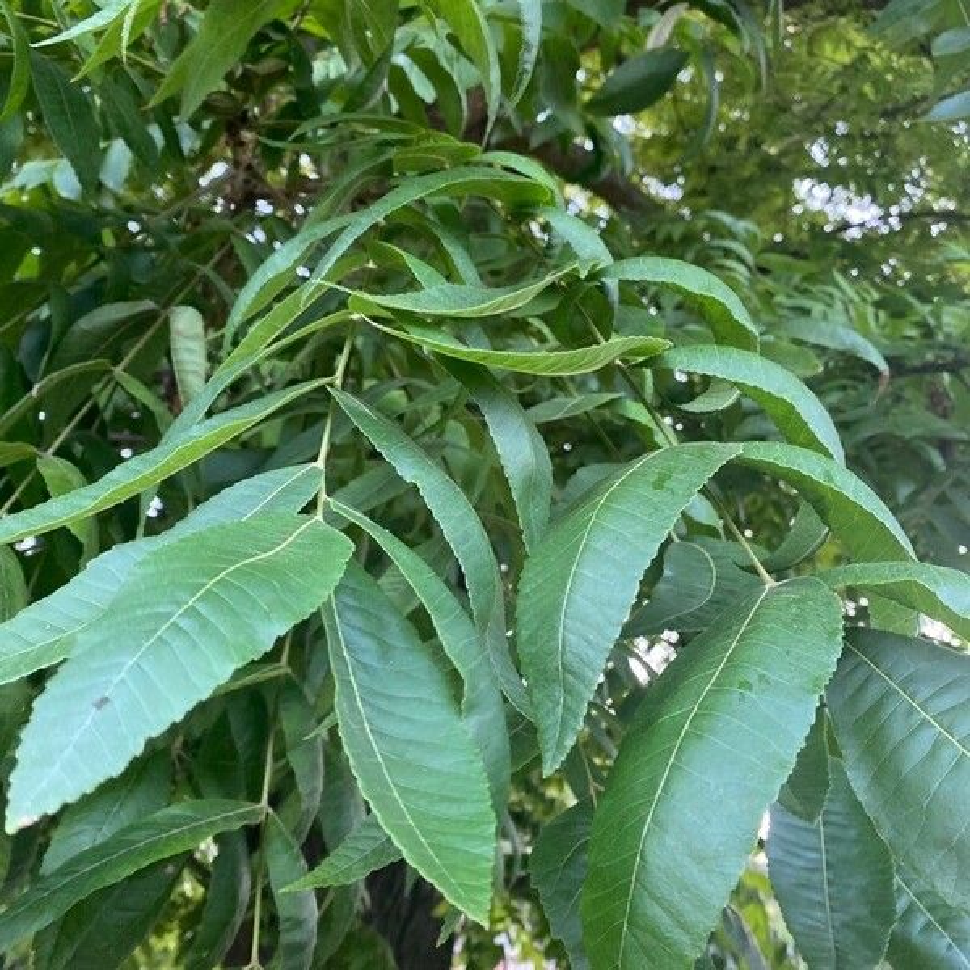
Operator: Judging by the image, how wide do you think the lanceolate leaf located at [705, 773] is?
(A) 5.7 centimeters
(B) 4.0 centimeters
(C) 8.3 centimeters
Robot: B
